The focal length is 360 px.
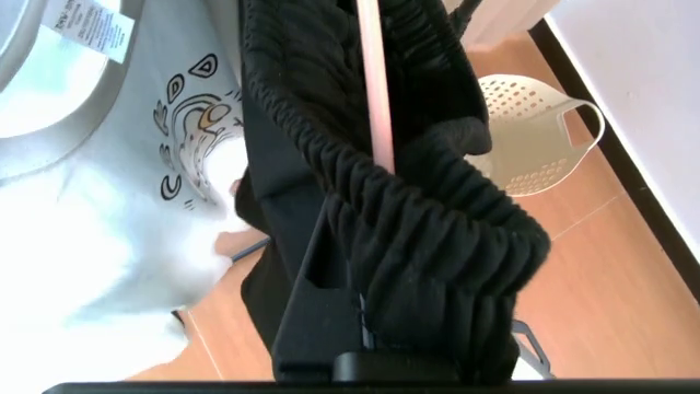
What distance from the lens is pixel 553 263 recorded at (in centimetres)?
131.3

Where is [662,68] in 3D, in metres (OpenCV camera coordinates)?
(0.984, -0.395, 1.107)

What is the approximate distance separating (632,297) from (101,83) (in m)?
1.742

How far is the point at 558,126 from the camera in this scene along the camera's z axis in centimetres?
110.1

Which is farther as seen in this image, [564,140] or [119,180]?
[564,140]

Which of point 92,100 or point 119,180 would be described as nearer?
point 92,100

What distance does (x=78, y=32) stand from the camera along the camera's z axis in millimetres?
201

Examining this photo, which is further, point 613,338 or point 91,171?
point 613,338

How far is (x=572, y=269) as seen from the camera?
133.7 centimetres

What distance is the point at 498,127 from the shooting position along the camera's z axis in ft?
4.209

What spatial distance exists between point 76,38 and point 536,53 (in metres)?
1.629

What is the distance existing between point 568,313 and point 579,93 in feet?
2.776

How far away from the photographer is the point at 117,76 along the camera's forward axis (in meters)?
0.232

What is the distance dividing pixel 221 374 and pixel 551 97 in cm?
133.0

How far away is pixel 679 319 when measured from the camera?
1.347 metres

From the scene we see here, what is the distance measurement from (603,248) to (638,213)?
22.0cm

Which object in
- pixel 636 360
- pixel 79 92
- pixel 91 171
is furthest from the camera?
pixel 636 360

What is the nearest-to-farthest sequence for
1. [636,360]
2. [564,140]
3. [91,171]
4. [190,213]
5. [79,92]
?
1. [79,92]
2. [91,171]
3. [190,213]
4. [564,140]
5. [636,360]

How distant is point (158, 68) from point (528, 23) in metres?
1.457

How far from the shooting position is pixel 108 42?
215mm

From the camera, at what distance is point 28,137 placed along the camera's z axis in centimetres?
18.3

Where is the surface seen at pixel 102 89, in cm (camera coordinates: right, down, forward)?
(-15.6, -6.7, 22.3)

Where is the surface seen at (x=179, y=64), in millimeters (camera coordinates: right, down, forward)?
(-161, -125, 338)
